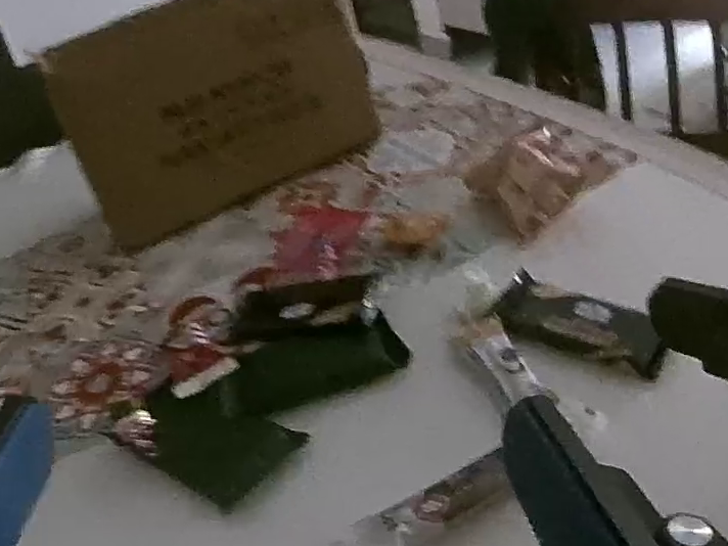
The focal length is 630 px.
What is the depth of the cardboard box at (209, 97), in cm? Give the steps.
Actual size ≈ 22.4 cm
Edge pixels: (78, 156), (353, 33)
Size in pixels = √((353 - 78)² + (156 - 33)²) = 301 px
Distance from the camera = focal length × actual size / size in pixels = 630 × 22.4 / 301 = 46.9 cm
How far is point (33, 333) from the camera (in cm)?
42.2
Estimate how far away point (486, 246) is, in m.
0.36
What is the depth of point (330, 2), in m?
0.44
